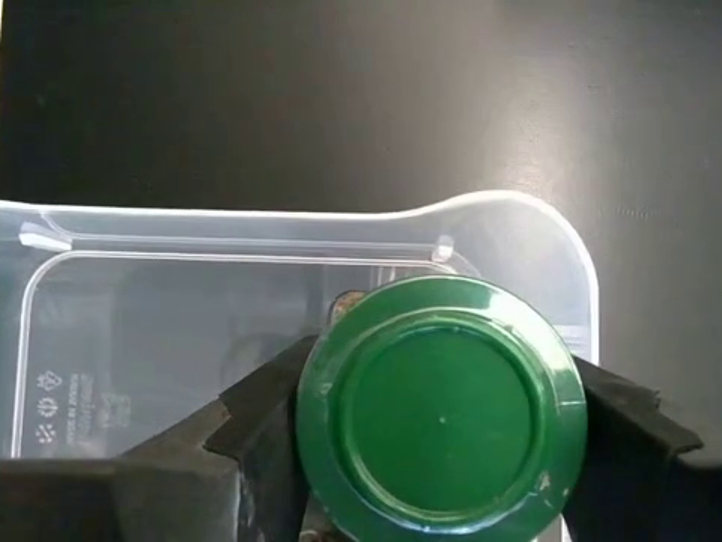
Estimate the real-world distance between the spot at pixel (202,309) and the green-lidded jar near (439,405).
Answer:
Roughly 13.0 centimetres
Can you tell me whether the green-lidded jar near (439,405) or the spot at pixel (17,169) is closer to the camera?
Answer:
The green-lidded jar near (439,405)
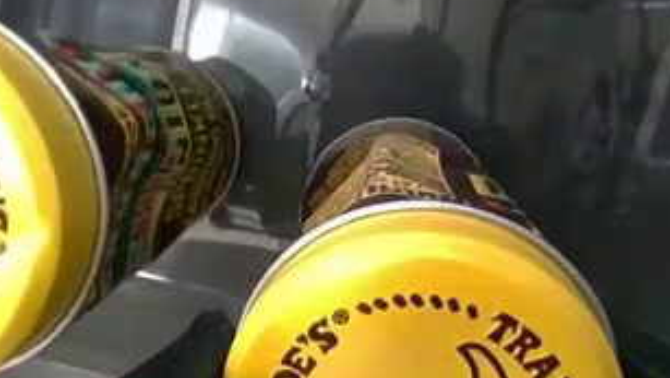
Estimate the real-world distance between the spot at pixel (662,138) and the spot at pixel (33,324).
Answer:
Roughly 16.3 centimetres
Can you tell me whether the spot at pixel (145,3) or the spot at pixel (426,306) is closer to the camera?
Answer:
The spot at pixel (426,306)
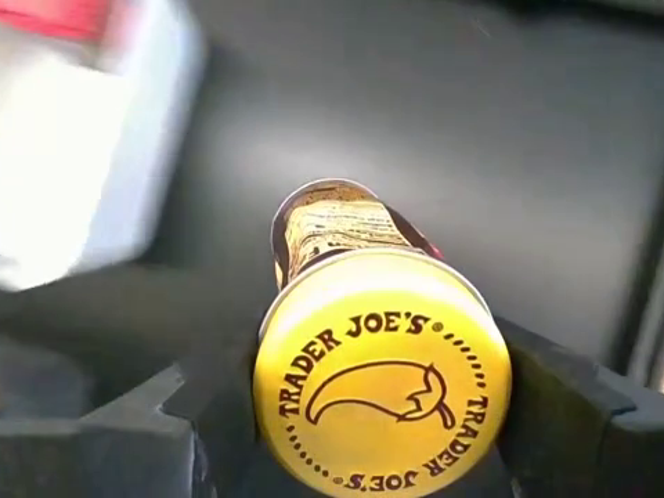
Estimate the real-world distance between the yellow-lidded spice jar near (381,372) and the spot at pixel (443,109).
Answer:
Roughly 23.0 centimetres
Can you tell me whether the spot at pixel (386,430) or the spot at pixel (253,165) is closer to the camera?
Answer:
The spot at pixel (386,430)
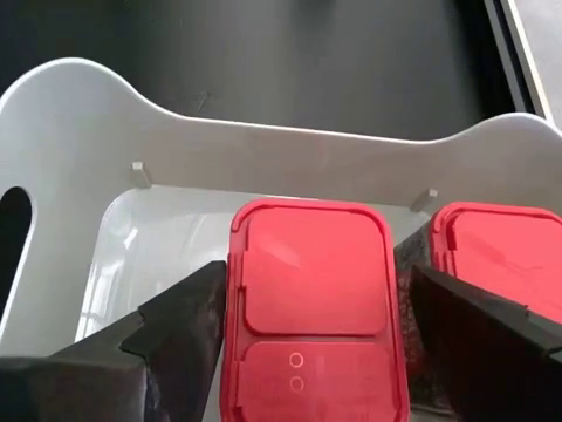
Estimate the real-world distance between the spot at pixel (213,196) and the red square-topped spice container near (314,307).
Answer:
Roughly 11.0 centimetres
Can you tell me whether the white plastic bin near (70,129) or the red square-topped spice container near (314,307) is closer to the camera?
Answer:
The red square-topped spice container
